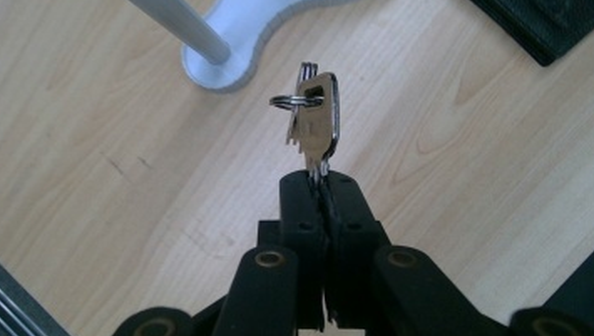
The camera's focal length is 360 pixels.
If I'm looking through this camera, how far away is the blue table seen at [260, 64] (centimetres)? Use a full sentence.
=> I can't tell, because I don't see any blue table.
How far is pixel [253, 273] away from the table seen at [76, 188] (centimetres)? Use a full sentence.
=> From pixel [253, 273] to the table seen at [76, 188] it is 30.6 cm.
